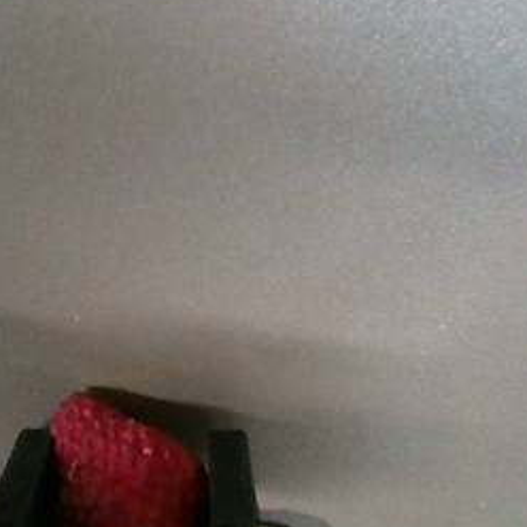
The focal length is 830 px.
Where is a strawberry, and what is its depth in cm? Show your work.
Position in the image: (132, 487)
Opposite edges: (60, 510), (205, 505)
Size in pixels = √((205 − 60)² + (510 − 505)²) = 145 px
Real size ≈ 2.4 cm
Distance from the camera = focal length × real size / size in pixels = 830 × 2.4 / 145 = 13.7 cm
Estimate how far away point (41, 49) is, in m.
0.135
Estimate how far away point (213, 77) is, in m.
0.135
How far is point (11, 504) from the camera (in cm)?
13.2
